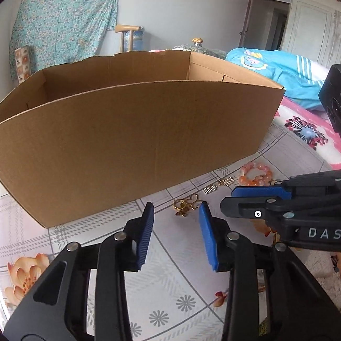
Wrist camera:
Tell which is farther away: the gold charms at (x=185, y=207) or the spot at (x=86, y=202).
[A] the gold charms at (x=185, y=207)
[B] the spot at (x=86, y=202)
[A] the gold charms at (x=185, y=207)
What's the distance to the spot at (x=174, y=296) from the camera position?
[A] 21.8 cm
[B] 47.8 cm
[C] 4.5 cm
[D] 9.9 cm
[D] 9.9 cm
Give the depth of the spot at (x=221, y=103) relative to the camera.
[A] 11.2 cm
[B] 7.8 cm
[A] 11.2 cm
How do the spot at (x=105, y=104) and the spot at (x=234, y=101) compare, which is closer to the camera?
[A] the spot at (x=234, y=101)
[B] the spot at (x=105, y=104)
[B] the spot at (x=105, y=104)
